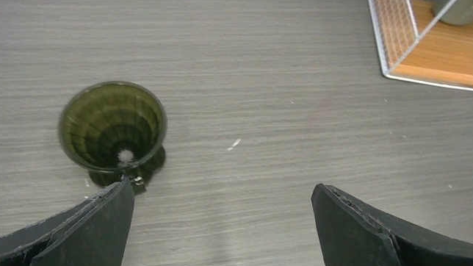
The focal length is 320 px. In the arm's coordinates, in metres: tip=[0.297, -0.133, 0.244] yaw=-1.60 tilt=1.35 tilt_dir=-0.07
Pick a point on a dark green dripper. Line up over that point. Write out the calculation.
Dark green dripper: pixel (113, 117)
Going straight down, the gripper lands at: (197, 263)
Gap right in the picture ≈ -0.105 m
Gap up in the picture ≈ 0.151 m
Picture right, in the arm's axes = (cos(yaw), sin(yaw)) = (cos(-1.60), sin(-1.60)) = (-0.029, -1.000)
Picture up, in the arm's axes = (-sin(yaw), cos(yaw)) = (1.000, -0.029)
Move = gap right × picture right + gap up × picture up = -0.105 × (-0.029, -1.000) + 0.151 × (1.000, -0.029) = (0.154, 0.101) m
Goal = tip + move = (0.297, -0.133) + (0.154, 0.101) = (0.451, -0.032) m
Distance to move = √(0.154² + 0.101²) = 0.184 m
Lined up before the move (within 0.02 m)? 0.184 ≥ 0.02, so no
